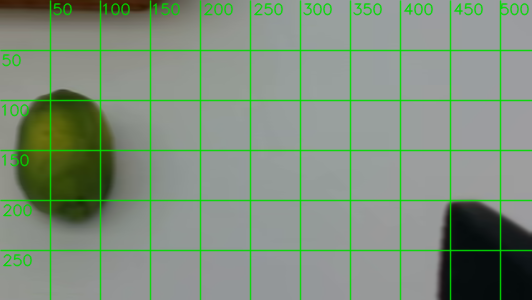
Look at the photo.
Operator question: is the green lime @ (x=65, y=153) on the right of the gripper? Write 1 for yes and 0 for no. 0
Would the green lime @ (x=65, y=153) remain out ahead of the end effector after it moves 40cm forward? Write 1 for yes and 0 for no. 0
